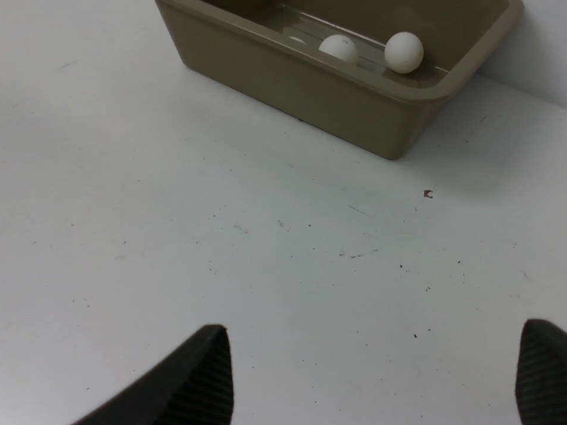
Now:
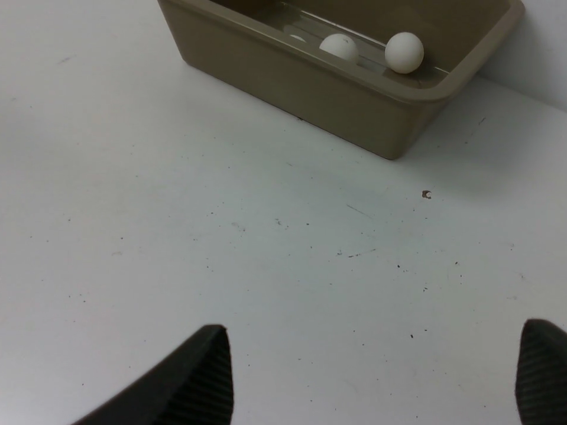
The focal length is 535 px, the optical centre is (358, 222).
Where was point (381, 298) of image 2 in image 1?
[383, 298]
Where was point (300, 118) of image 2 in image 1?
[300, 119]
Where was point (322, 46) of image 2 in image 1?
[321, 47]
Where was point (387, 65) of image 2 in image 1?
[387, 65]
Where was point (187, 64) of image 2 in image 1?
[187, 67]
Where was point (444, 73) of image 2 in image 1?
[444, 72]
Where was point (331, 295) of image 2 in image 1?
[333, 296]
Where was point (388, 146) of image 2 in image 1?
[389, 147]
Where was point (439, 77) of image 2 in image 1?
[439, 76]
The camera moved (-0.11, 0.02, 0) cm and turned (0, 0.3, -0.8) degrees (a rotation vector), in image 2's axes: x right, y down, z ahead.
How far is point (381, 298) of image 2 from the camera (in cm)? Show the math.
Same point in image 1: (383, 298)
Lens distortion: small
Corrected for the turn = (383, 298) rotated by (0, -0.3, 0.8) degrees = (379, 298)
Shift in x = 379 − 381 = -2 px, too small to triangulate
Depth ≈ 36.7 cm
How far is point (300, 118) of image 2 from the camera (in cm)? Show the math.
Same point in image 1: (300, 119)
Lens distortion: small
Corrected for the turn = (300, 119) rotated by (0, -0.3, 0.8) degrees = (299, 118)
Shift in x = 299 − 300 = -1 px, too small to triangulate
Depth ≈ 49.2 cm
